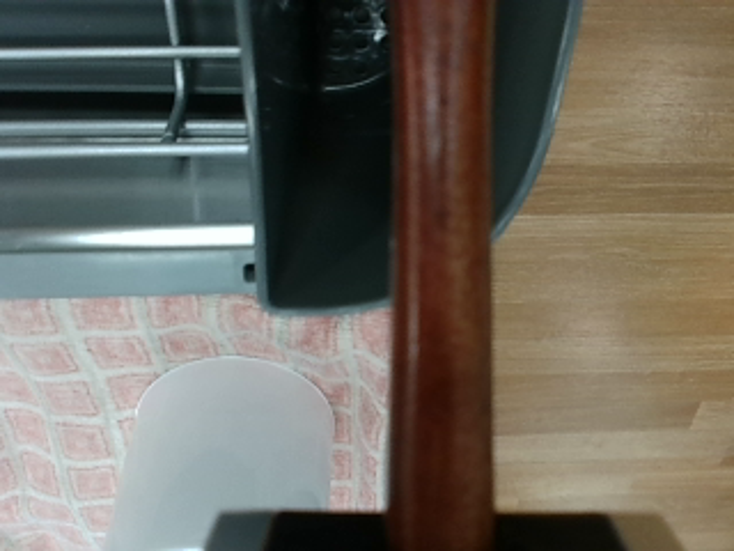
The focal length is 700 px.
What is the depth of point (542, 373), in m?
0.396
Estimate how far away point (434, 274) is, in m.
0.077
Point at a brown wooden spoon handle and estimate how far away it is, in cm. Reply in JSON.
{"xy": [434, 276], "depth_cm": 7.7}
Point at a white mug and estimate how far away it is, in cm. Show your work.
Position in the image: (230, 448)
Edges: (127, 453), (331, 453)
Size in pixels = 331 - 127 = 204 px
Actual size ~ 6.8 cm
Depth = focal length * actual size / size in pixels = 700 * 6.8 / 204 = 23.3 cm
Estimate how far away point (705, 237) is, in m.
0.345
